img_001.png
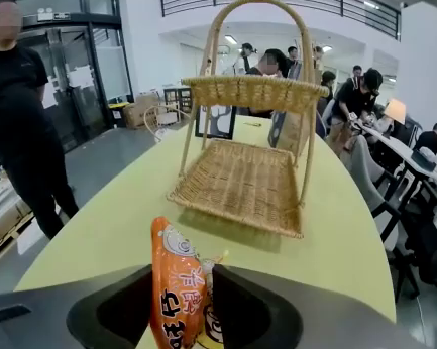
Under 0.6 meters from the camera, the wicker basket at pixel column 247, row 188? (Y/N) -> Y
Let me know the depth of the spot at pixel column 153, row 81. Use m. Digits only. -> 3.72
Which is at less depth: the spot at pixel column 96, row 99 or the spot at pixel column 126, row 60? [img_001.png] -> spot at pixel column 96, row 99
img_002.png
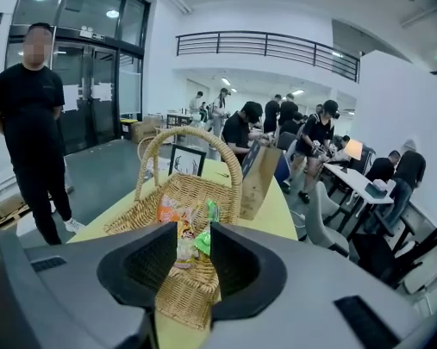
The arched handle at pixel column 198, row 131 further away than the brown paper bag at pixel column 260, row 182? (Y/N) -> N
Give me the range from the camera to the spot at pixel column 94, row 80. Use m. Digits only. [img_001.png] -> 2.38
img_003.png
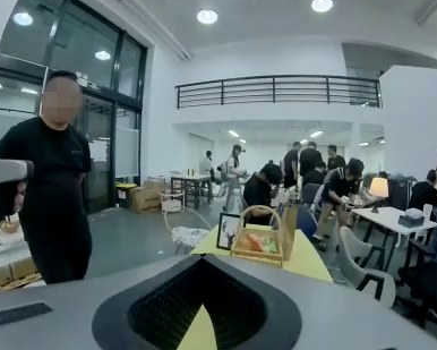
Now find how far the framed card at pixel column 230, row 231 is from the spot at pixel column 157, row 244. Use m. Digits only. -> 1.82
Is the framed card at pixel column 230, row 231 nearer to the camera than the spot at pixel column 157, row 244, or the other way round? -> framed card at pixel column 230, row 231
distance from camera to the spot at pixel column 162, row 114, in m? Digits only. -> 4.67
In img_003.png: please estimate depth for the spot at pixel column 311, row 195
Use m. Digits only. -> 3.07
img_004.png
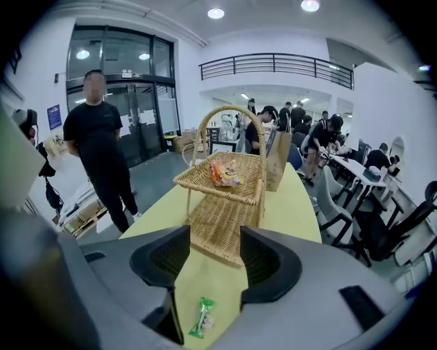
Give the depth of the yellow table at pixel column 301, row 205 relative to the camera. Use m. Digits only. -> 0.37
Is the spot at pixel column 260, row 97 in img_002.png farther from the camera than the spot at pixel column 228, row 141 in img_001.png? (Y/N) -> Y
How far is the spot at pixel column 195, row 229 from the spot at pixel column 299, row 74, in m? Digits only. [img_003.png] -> 4.81
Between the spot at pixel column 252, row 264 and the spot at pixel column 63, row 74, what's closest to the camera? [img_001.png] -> spot at pixel column 252, row 264
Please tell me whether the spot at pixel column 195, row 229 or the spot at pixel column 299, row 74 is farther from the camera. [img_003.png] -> spot at pixel column 299, row 74
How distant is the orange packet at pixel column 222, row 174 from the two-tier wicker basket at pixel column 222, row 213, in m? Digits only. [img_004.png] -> 0.21
